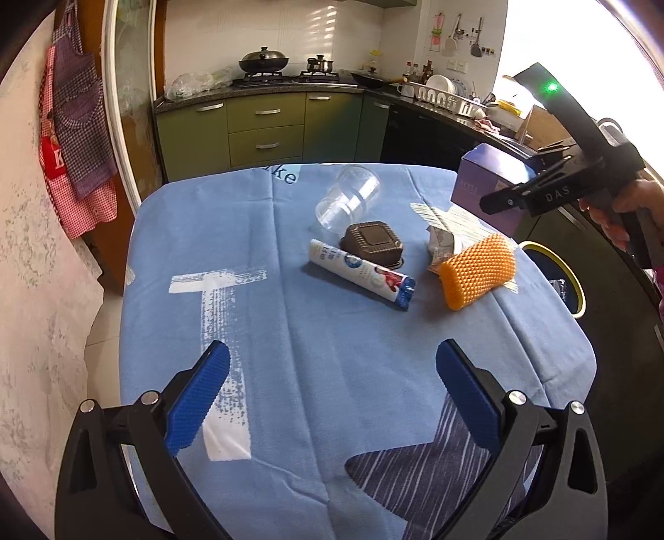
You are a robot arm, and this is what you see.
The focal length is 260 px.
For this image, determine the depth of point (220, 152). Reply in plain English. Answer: In camera coordinates, point (220, 152) has a depth of 1249mm.
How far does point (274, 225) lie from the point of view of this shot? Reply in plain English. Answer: The z-distance from the camera to point (274, 225) is 340mm.
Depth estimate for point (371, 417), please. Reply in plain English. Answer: The distance between the camera and point (371, 417) comes out to 184mm.
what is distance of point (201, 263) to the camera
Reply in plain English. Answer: The distance from the camera to point (201, 263) is 282mm.
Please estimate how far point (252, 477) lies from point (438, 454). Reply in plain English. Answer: Point (252, 477) and point (438, 454) are 149mm apart.
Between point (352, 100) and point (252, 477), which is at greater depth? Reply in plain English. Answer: Between point (352, 100) and point (252, 477), the more distant from the lens is point (352, 100).
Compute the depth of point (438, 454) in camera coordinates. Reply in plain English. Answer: The camera sees point (438, 454) at a depth of 160mm.
